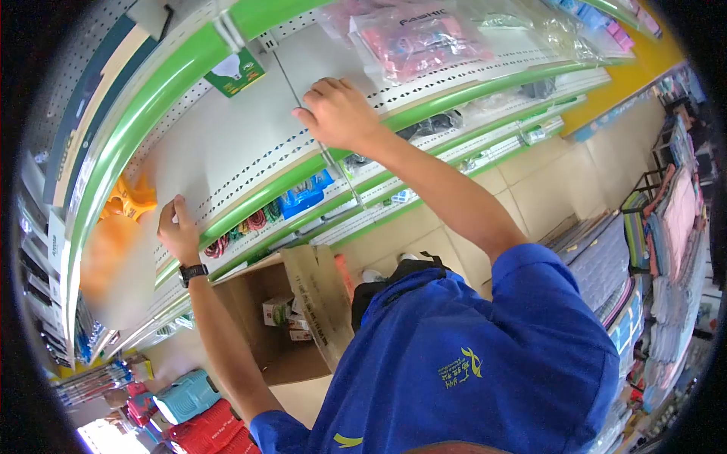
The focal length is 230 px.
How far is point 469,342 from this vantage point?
214 mm

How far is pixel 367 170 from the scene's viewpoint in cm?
68.2

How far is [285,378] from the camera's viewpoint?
96.9 cm

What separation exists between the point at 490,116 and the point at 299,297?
89.6 cm

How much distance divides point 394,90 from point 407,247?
145.9 cm

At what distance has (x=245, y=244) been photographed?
0.703 meters

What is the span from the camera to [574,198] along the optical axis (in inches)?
78.03

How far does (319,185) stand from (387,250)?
108.2 centimetres

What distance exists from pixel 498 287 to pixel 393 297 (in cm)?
31.7

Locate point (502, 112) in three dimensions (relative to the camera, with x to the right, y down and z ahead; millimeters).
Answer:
(491, -455, 693)

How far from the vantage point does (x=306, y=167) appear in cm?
35.7

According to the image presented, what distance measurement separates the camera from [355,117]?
0.280m

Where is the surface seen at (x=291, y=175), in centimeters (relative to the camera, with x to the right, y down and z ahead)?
(-13.3, -9.3, 35.7)

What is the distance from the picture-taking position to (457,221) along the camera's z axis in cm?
32.3

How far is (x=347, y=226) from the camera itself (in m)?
1.475

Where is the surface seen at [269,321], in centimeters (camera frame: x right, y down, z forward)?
(-49.1, 42.2, 97.1)
